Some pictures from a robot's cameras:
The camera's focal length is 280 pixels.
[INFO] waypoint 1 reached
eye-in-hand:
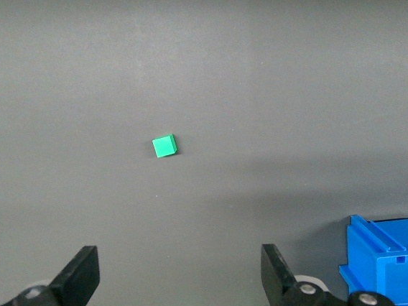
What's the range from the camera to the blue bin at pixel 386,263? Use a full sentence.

The distance between the lens and the blue bin at pixel 386,263 is 448mm.

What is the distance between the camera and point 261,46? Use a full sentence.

In camera coordinates, point 261,46 has a depth of 518mm.

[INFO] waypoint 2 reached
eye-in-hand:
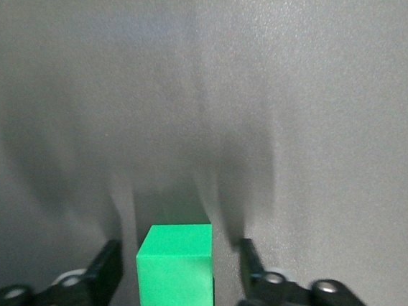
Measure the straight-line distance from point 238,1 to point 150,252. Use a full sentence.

A string stretched from point 238,1 to point 150,252 would measure 129mm.

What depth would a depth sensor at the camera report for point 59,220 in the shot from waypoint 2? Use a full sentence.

From the lens, point 59,220 in the shot from waypoint 2 is about 161mm away.

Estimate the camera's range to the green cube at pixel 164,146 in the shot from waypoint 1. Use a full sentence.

The estimated depth of the green cube at pixel 164,146 in the shot from waypoint 1 from the camera is 532mm.

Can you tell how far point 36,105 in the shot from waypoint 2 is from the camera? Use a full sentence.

Relative to the camera, point 36,105 in the shot from waypoint 2 sits at a depth of 151mm.

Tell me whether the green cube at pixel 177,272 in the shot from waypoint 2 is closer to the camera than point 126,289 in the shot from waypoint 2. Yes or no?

yes

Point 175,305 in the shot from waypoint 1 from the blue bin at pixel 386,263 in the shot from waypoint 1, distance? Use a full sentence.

The distance from point 175,305 in the shot from waypoint 1 to the blue bin at pixel 386,263 in the shot from waypoint 1 is 450mm.

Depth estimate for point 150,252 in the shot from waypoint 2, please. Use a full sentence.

The camera is separated from point 150,252 in the shot from waypoint 2 by 126mm.

